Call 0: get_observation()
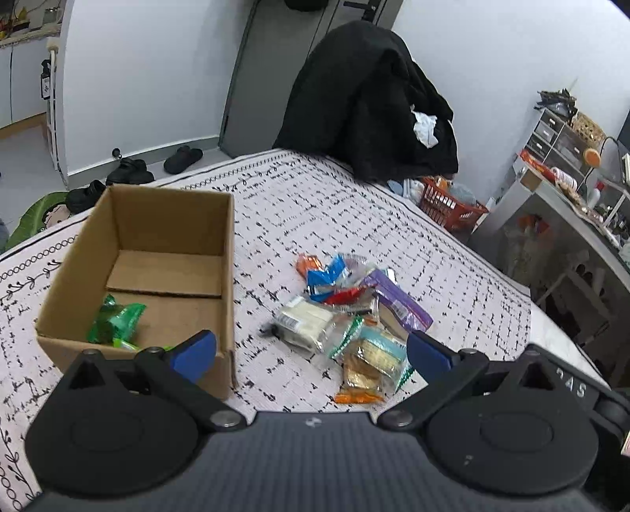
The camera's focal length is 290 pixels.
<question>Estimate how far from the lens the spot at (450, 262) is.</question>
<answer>The depth is 19.1 inches.</answer>
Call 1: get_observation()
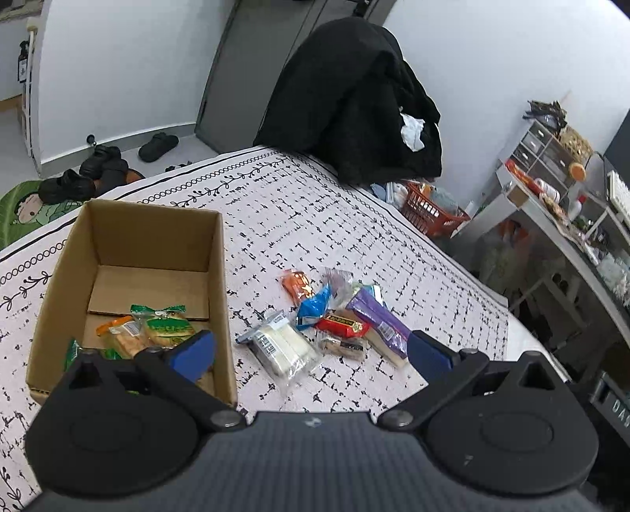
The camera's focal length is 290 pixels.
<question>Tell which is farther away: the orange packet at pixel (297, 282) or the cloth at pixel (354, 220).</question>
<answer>I'd go with the cloth.</answer>
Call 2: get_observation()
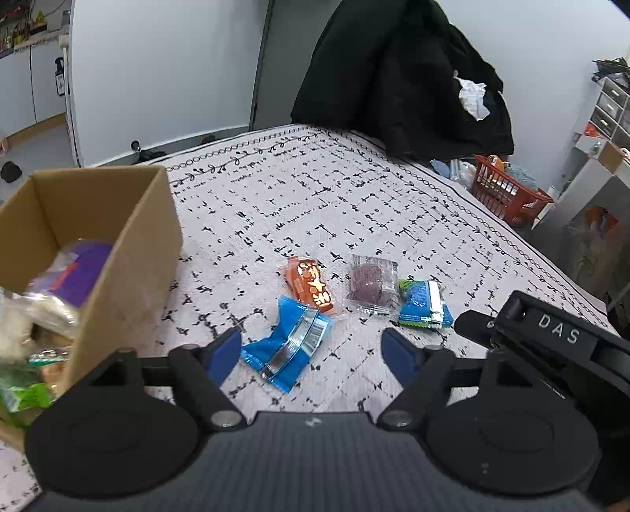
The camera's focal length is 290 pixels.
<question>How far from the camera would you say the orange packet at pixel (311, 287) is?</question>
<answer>8.7 inches, roughly.</answer>
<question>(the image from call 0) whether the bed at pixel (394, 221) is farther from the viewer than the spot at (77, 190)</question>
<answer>No.</answer>
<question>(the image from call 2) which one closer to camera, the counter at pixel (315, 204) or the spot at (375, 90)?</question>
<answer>It's the counter at pixel (315, 204).</answer>
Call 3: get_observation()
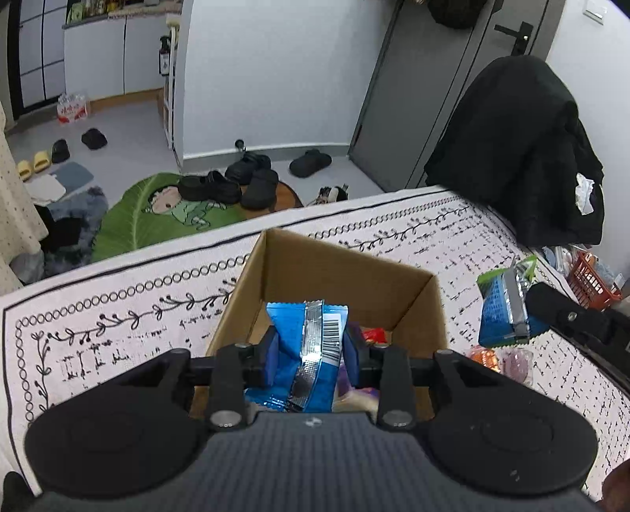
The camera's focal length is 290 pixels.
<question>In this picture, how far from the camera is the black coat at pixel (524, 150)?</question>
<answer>Roughly 15.0 inches.</answer>
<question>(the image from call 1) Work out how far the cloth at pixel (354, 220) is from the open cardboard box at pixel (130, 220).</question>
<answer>Estimated: 14.7 inches.</answer>
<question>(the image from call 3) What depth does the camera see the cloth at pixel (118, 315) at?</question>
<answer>Its depth is about 9.2 inches.</answer>
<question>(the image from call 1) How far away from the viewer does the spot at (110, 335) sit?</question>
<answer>I'd estimate 8.3 inches.</answer>
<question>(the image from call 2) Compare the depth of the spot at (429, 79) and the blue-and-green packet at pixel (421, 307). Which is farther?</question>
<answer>The spot at (429, 79), by depth.</answer>
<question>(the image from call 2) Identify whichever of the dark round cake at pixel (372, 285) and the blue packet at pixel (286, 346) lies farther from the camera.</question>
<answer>The dark round cake lies farther out.</answer>
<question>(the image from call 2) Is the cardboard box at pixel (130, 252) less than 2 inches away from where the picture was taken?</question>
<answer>No.</answer>
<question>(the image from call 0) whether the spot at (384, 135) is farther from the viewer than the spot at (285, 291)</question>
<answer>Yes.</answer>
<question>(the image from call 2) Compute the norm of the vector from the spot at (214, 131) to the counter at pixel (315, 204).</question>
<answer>approx 48.6 inches</answer>
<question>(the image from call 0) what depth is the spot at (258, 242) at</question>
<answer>It's roughly 15.4 inches from the lens.</answer>
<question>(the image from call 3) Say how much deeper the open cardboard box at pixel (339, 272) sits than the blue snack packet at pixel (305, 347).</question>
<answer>4.4 inches, approximately.</answer>
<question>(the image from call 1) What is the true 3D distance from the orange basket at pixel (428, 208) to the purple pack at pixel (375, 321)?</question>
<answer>The distance is about 14.6 inches.</answer>
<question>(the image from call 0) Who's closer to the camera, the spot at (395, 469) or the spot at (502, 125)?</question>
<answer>The spot at (395, 469) is the nearer one.</answer>
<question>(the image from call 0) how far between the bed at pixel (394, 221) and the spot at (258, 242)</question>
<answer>They're about 10.7 inches apart.</answer>
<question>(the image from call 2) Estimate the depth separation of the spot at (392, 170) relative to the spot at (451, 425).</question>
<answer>14.2 inches.</answer>
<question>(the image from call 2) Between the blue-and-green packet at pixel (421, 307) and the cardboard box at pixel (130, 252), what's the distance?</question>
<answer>~8.1 inches</answer>
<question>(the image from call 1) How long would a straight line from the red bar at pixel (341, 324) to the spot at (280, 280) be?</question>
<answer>3.9 inches or so.</answer>
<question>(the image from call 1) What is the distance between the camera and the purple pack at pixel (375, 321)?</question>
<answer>Maybe 13.0 inches.</answer>
